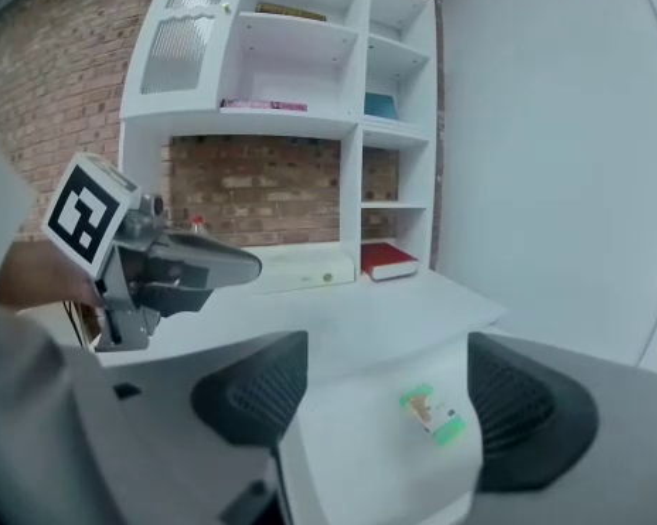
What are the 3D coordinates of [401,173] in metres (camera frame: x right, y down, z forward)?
(0.305, -0.385, 0.827)

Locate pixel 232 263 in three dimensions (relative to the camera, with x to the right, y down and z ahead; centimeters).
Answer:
(-9.0, 0.3, 20.3)

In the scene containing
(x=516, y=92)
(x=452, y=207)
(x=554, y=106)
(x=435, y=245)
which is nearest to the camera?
(x=554, y=106)

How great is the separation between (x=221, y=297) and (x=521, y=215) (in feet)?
3.466

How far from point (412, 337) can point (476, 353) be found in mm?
397

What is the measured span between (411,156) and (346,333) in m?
0.699

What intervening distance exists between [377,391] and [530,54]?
3.957ft

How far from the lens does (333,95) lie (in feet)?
2.352

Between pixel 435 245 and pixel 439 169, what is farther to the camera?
pixel 435 245

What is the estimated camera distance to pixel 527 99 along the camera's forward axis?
410 mm

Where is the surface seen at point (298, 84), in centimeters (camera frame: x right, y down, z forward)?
(-15.7, -68.4, 68.2)

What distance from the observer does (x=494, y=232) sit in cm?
70.7

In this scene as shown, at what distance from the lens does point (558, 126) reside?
0.340m

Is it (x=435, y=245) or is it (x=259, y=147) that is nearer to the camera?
(x=259, y=147)

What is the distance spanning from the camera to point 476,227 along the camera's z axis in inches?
31.73

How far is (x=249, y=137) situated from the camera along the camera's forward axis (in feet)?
2.563

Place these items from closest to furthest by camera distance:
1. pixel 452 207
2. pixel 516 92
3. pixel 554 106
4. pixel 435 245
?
pixel 554 106 < pixel 516 92 < pixel 452 207 < pixel 435 245

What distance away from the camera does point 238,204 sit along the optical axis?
862mm

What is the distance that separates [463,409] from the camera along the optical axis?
33.1 cm

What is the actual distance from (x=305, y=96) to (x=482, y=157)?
79.9 cm

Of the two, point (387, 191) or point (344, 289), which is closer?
point (344, 289)

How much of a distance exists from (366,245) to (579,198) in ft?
2.676

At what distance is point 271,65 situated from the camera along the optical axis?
63.9cm
